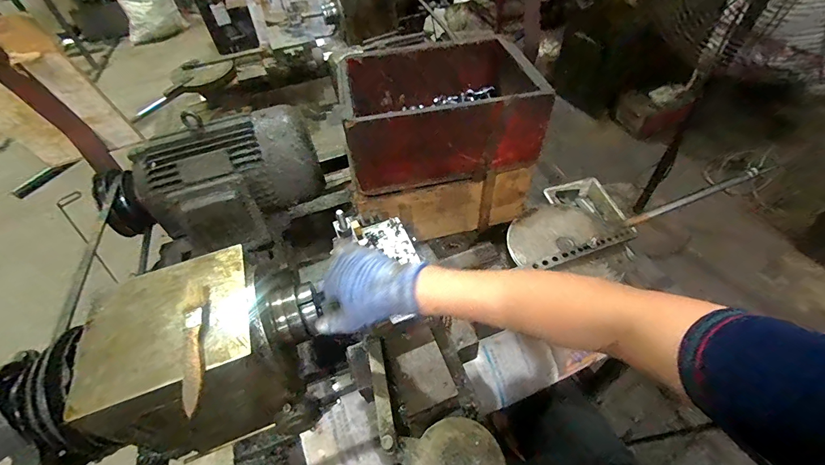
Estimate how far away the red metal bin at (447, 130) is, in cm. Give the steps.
Opposite edges: (344, 130), (555, 95)
Actual span across the view: about 41.7 cm
Span in the image = sqrt((555 - 344)^2 + (130 - 95)^2) = 214 px
Focal length: about 360 px
Depth = focal length * actual span / span in the image = 360 * 41.7 / 214 = 70.1 cm
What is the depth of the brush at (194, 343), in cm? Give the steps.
Opposite edges: (200, 287), (187, 416)
Actual span across the view: about 13.2 cm
Span in the image = sqrt((200 - 187)^2 + (416 - 287)^2) = 130 px
Depth = focal length * actual span / span in the image = 360 * 13.2 / 130 = 36.6 cm
